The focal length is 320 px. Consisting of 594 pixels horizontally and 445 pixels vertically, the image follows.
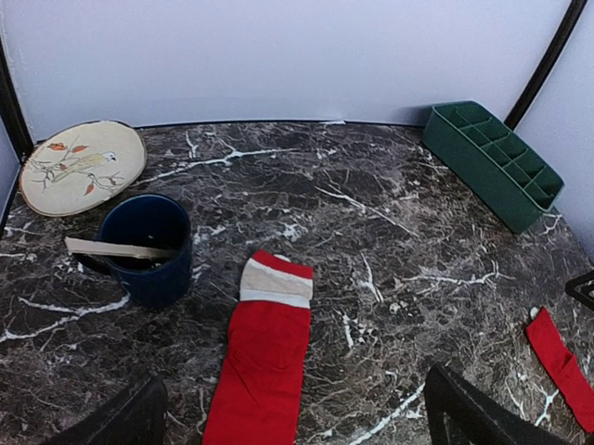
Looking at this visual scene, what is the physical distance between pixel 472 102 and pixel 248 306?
0.704m

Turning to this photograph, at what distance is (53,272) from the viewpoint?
0.985 ft

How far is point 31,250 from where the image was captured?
0.308 metres

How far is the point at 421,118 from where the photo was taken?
0.682 meters

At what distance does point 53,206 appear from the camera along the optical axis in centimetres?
33.7

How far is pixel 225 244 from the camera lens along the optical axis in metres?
0.375

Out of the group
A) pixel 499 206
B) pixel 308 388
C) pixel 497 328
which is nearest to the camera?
pixel 308 388

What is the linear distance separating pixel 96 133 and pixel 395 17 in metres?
0.545

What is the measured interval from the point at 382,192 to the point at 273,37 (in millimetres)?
305

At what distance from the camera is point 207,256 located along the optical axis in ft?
1.182

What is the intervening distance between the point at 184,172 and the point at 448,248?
0.407 m

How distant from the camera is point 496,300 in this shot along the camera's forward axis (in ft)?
1.295

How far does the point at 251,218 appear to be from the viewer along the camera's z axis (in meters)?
0.408

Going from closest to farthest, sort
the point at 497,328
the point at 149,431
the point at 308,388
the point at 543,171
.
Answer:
the point at 149,431, the point at 308,388, the point at 497,328, the point at 543,171

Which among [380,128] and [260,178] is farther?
[380,128]

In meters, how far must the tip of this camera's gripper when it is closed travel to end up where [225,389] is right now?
0.214

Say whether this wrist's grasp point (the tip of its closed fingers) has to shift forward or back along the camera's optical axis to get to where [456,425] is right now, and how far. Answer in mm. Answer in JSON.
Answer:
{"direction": "back", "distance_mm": 21}

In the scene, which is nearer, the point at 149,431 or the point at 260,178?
the point at 149,431

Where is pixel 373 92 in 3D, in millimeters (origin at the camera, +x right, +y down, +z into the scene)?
(169, -265, 590)

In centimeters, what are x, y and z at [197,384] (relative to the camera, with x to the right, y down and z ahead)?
(-8.7, 15.2, 26.8)

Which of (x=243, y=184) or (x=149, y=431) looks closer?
(x=149, y=431)

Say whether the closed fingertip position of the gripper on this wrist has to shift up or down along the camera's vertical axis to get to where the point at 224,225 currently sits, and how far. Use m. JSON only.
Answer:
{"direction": "up", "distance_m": 0.049}

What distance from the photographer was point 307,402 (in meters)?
0.277

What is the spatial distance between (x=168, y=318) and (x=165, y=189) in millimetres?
184

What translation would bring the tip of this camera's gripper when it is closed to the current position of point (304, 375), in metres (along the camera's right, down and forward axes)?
(0.013, 0.099, 0.204)

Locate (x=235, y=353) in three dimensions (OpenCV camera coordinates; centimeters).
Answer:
(-5.1, 12.2, 28.0)

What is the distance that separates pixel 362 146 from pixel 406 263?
0.820 feet
